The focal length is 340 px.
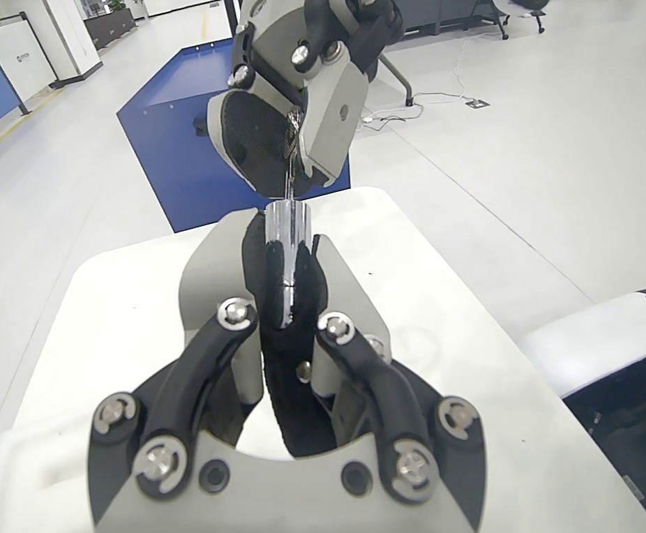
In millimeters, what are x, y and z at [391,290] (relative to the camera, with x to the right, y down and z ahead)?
(92, 32, 470)

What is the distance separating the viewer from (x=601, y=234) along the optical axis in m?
1.381

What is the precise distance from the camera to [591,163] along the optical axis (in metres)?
1.723

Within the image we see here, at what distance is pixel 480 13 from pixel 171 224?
4.731 m

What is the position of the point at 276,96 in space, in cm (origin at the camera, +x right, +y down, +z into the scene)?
(-2.4, -9.0, 16.9)

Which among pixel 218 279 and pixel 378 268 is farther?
pixel 378 268

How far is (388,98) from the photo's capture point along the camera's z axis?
8.549 feet

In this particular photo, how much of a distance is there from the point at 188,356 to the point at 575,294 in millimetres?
1427

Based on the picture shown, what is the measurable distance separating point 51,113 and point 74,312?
4714mm

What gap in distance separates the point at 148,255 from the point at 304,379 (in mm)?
562

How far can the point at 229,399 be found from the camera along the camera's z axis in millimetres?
86

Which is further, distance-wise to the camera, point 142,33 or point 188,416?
point 142,33

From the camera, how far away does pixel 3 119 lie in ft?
12.031

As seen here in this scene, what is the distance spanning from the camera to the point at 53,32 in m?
4.114

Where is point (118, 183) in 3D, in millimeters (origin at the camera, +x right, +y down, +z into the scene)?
(-1384, -560, 2082)

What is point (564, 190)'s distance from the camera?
1.595 meters

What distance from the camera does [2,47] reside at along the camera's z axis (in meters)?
3.437

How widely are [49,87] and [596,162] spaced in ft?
22.370

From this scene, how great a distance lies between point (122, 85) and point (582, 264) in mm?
5095

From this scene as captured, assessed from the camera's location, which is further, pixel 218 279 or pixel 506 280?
pixel 506 280

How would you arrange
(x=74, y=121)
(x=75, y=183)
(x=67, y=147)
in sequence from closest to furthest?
(x=75, y=183) → (x=67, y=147) → (x=74, y=121)

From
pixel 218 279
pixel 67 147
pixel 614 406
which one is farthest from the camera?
pixel 67 147

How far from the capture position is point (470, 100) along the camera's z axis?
2399 millimetres
